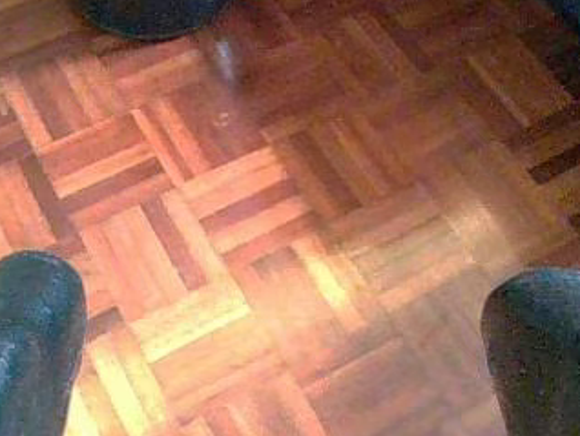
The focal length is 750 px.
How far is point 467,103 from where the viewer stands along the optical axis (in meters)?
0.963

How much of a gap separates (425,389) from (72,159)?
1.614 ft

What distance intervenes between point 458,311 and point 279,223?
22.5 cm

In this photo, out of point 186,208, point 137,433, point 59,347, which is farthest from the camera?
point 186,208

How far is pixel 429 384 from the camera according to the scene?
30.89 inches

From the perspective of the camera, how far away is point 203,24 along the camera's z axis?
0.984 metres

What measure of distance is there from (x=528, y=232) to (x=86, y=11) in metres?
0.622

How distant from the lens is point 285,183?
0.888 m

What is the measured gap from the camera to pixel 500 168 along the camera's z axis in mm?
922

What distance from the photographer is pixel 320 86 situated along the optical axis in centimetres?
95.9

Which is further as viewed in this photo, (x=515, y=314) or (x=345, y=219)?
(x=345, y=219)

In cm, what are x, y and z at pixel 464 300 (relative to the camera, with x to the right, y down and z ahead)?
(19.4, 9.3, 83.5)

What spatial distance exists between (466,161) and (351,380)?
0.319 meters

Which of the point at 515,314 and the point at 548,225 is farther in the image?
the point at 548,225

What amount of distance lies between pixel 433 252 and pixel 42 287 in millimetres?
799

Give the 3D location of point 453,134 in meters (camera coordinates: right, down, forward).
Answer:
(0.202, -0.104, 0.940)

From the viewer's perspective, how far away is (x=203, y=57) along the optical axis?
96.7 centimetres

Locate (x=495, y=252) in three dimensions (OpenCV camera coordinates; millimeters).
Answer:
(236, 41, 868)

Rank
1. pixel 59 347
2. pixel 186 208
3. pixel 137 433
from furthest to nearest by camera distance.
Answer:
1. pixel 186 208
2. pixel 137 433
3. pixel 59 347

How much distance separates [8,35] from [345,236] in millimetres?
522

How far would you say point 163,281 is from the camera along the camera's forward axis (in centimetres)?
81.5

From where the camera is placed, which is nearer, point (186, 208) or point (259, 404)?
point (259, 404)

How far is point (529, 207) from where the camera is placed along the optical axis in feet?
2.957
